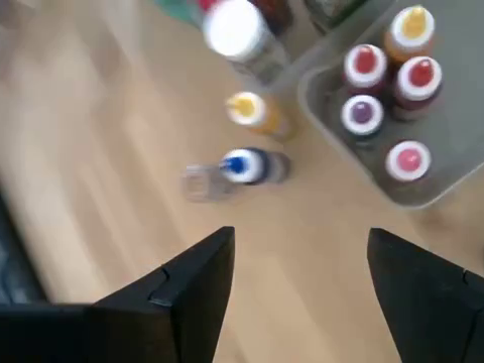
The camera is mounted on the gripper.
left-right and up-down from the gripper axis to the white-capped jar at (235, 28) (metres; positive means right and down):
[-0.04, -0.08]
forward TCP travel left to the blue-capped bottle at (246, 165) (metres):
0.15
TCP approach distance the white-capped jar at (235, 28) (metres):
0.18
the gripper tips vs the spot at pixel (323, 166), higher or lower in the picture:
lower
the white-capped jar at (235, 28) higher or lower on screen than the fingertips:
higher
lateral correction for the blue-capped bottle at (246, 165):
left
